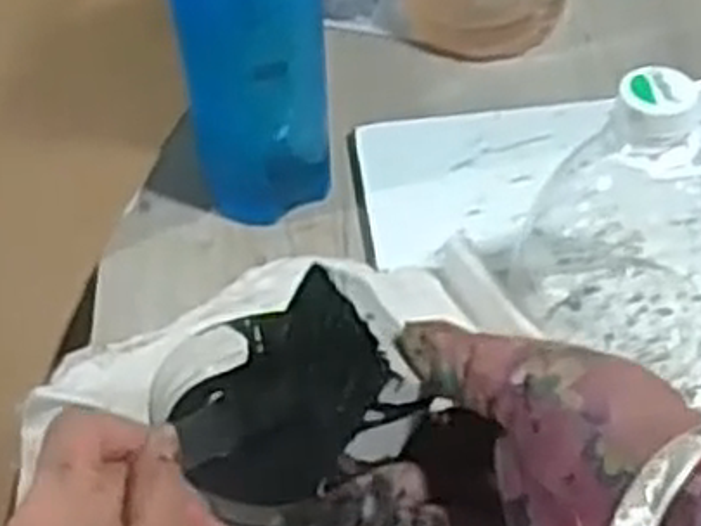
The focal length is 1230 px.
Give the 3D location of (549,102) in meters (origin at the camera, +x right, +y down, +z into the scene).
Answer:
(0.125, -0.101, 0.789)

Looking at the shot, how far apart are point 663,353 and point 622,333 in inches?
0.85

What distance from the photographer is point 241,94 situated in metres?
0.656

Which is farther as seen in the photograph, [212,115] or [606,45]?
[606,45]

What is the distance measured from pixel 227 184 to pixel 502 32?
0.239m

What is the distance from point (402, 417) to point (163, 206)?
0.348 m

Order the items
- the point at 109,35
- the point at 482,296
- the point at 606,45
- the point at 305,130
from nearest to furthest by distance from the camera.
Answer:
the point at 482,296 → the point at 305,130 → the point at 109,35 → the point at 606,45

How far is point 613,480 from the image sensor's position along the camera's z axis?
34.0 cm

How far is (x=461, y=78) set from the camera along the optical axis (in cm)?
80.8

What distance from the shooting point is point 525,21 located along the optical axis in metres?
0.824

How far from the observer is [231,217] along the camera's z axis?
27.68 inches

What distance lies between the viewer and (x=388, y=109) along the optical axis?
78.6cm

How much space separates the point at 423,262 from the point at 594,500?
0.330m

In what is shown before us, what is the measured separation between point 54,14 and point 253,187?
181mm

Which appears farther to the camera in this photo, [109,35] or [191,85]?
[109,35]

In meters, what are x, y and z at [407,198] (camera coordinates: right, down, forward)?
(0.032, -0.037, 0.709)

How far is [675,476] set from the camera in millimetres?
326

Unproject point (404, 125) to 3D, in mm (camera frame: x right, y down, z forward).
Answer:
(32, -84, 757)

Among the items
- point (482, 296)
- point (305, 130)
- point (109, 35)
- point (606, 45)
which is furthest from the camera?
point (606, 45)

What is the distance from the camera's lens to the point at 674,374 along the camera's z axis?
60.2cm

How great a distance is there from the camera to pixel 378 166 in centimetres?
72.9

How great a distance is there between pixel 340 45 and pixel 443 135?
0.434 feet
